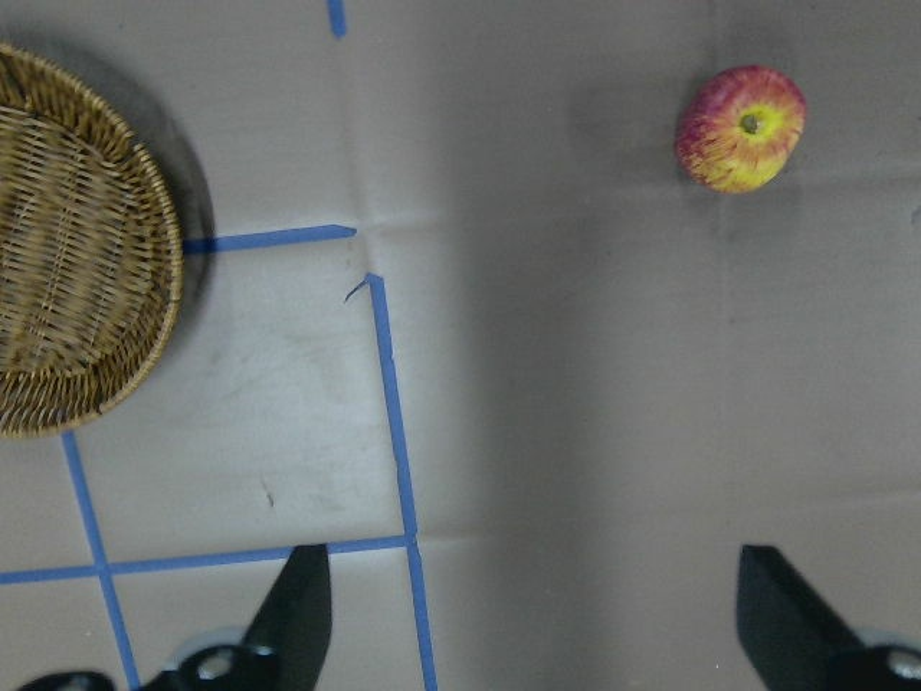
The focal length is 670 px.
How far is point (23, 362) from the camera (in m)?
0.457
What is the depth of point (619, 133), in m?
0.448
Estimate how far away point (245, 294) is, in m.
0.462
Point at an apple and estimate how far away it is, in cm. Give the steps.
Location: (740, 128)
Edges: (694, 100), (788, 156)
Apparent size = sqrt((788 - 694)^2 + (156 - 100)^2) = 109 px
True size ≈ 6.5 cm
Depth = focal length * true size / apparent size = 670 * 6.5 / 109 = 40.0 cm
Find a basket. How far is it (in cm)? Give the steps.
Location: (91, 238)
Edges: (91, 91), (91, 418)
Apparent size = 418 - 91 = 327 px
True size ≈ 20.8 cm
Depth = focal length * true size / apparent size = 670 * 20.8 / 327 = 42.6 cm
